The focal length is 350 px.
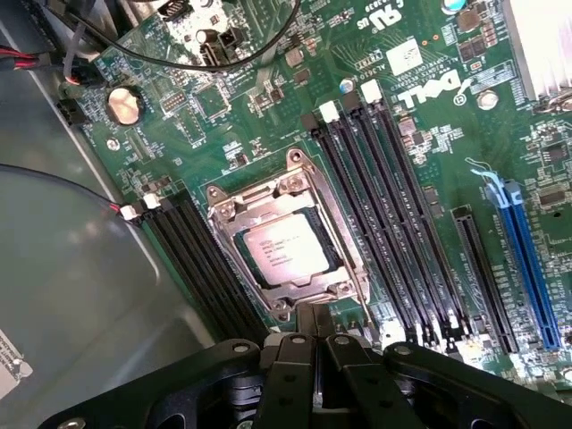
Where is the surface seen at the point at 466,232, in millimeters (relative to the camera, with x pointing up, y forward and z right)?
(-7, 174, 90)

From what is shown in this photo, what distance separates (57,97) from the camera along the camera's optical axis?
212 mm

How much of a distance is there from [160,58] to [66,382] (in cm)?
17.1

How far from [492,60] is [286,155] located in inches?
4.11

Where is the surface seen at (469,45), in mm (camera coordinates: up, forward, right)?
(75, 150, 80)

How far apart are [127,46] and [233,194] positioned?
9.9 cm

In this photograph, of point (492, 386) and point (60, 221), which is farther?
point (60, 221)

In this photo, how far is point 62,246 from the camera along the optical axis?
188 millimetres

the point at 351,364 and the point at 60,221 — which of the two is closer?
the point at 351,364

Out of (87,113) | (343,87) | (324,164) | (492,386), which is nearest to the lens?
(492,386)

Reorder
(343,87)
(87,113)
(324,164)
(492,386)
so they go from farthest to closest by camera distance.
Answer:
(87,113)
(324,164)
(343,87)
(492,386)

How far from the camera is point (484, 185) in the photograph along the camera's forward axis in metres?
0.172

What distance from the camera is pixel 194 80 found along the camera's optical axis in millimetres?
189

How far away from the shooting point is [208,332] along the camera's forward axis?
10.41 inches

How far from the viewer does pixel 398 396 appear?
0.078 meters

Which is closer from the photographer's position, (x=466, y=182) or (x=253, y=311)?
(x=466, y=182)

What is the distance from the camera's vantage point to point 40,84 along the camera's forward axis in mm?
206

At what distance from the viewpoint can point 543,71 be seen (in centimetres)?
14.1

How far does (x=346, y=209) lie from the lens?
0.638 ft

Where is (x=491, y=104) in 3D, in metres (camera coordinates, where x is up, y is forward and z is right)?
(0.052, 0.157, 0.092)

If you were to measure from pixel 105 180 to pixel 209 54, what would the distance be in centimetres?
11.2

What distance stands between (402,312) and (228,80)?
0.537 ft

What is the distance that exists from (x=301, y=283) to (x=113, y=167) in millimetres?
141
